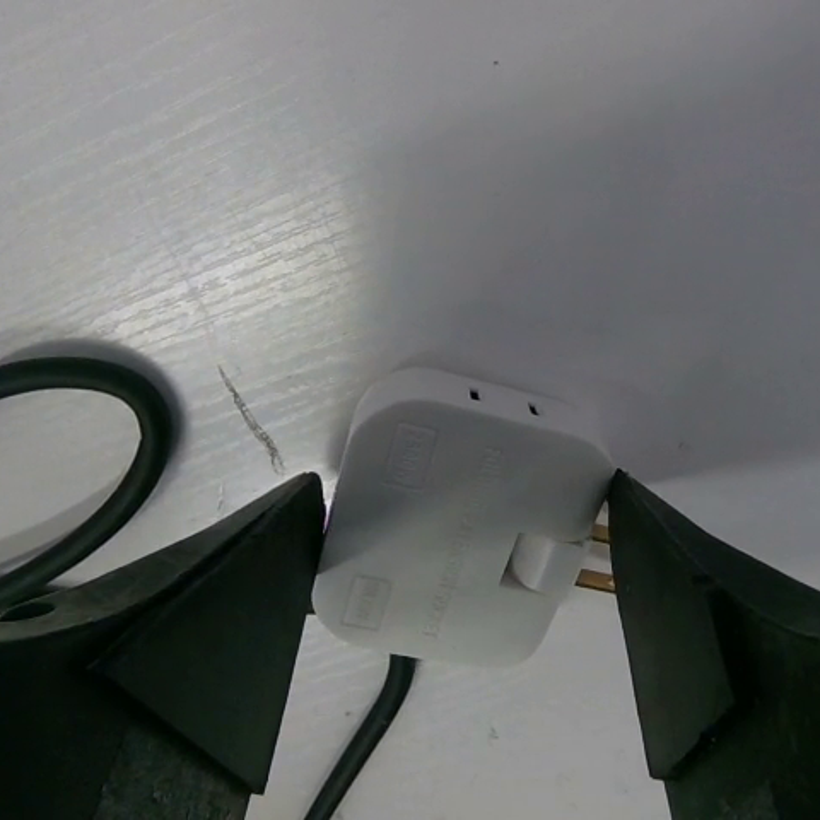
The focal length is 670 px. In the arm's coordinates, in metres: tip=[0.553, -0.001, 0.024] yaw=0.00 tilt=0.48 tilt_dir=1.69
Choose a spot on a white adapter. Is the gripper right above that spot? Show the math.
White adapter: pixel (470, 486)
Spot straight below the gripper: (462, 489)
Error right in the image ≈ 0.003 m
Error up in the image ≈ 0.007 m
Image right, in the arm's axes = (cos(yaw), sin(yaw)) = (cos(0.00), sin(0.00)) = (1.000, 0.000)
Image up, in the arm's axes = (-sin(yaw), cos(yaw)) = (0.000, 1.000)
Move = error right × image right + error up × image up = 0.003 × (1.000, 0.000) + 0.007 × (0.000, 1.000) = (0.003, 0.007) m
New position = tip + move = (0.553, -0.001) + (0.003, 0.007) = (0.556, 0.006) m
Length of the move = √(0.003² + 0.007²) = 0.008 m
Lined up (within 0.02 m)? 0.008 < 0.02, so yes
